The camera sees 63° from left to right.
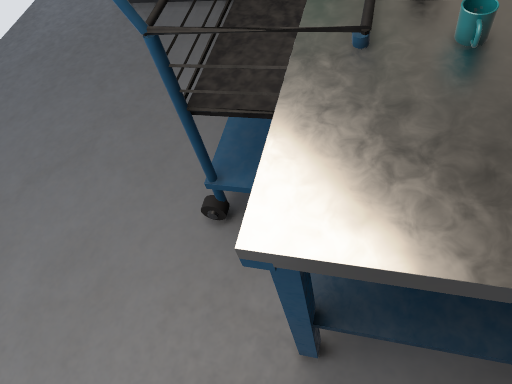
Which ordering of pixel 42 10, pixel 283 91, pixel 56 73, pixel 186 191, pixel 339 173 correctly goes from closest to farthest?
pixel 339 173 < pixel 283 91 < pixel 186 191 < pixel 56 73 < pixel 42 10

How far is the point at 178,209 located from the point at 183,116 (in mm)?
689

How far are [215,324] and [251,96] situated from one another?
893 mm

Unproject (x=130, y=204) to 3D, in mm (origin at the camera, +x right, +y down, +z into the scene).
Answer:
(-623, 62, 2057)

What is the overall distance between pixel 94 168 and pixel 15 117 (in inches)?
32.38

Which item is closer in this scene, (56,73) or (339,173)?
(339,173)

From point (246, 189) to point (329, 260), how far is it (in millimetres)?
980

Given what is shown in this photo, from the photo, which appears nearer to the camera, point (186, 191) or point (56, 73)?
point (186, 191)

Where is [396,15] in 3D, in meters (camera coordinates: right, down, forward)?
(0.363, -0.456, 1.071)

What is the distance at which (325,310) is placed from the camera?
4.047 ft

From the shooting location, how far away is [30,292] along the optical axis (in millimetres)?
1868

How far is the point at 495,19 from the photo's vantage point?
0.997 metres

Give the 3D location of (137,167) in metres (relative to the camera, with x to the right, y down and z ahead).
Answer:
(-0.627, -0.130, 2.191)

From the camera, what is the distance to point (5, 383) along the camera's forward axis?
1649 millimetres

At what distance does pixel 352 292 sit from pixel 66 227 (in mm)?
1467

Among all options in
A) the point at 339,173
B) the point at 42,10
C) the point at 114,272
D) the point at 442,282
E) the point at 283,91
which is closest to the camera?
the point at 442,282

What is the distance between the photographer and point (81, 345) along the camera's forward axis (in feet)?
5.526

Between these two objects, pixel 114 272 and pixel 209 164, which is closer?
pixel 209 164

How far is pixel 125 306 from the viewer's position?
1.749 meters

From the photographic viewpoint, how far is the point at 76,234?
2009mm

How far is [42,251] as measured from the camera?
78.21 inches

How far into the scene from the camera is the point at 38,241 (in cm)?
202.5

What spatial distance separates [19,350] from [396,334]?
150.6 cm
